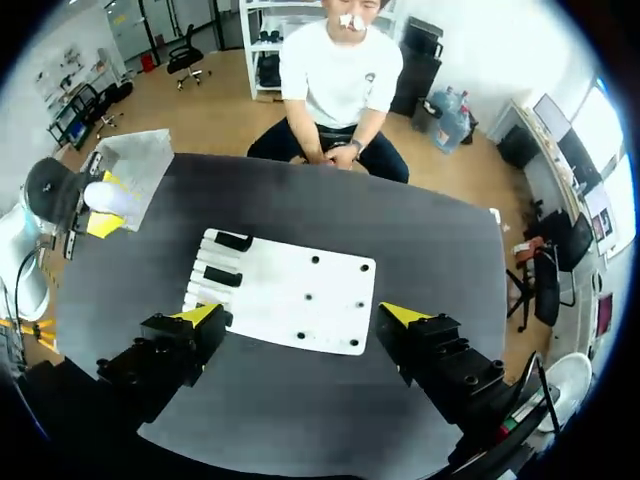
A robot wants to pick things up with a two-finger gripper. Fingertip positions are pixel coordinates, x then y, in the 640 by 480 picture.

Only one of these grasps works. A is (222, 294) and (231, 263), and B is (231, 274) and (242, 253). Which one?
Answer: A

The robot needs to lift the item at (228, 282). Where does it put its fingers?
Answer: [[223, 291], [229, 266]]

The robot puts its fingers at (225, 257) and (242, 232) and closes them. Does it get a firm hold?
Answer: Yes

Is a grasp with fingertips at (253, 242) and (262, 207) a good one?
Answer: No

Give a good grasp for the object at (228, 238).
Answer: [[232, 256], [239, 233]]

